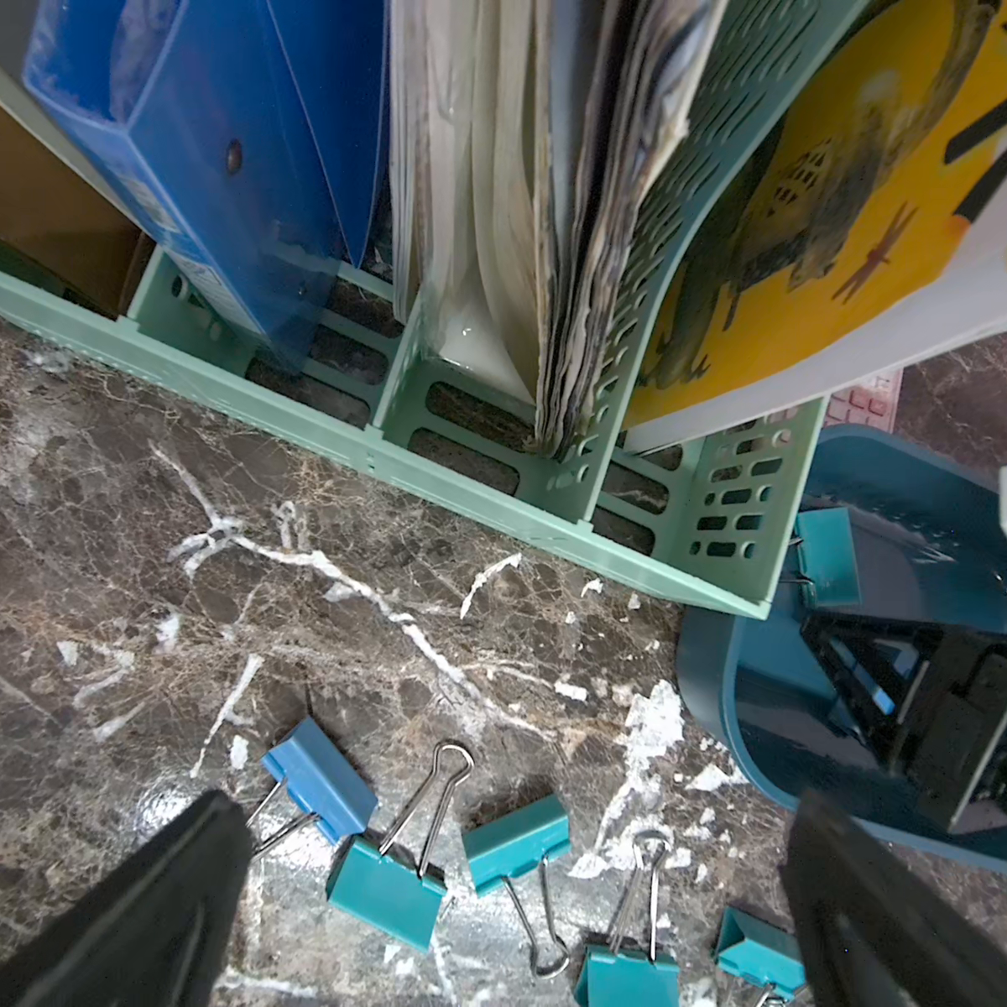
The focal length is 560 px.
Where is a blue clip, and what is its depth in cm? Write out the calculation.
Location: (308, 767)
Opposite edges: (262, 762), (335, 845)
Size in the image = √((335 - 262)² + (845 - 762)²) = 111 px
Actual size ≈ 4.9 cm
Distance = focal length × actual size / size in the image = 560 × 4.9 / 111 = 24.7 cm
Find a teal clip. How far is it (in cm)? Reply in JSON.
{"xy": [392, 896], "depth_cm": 25.7}
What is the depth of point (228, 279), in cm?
16.9
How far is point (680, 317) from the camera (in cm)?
26.0
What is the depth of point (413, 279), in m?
0.216
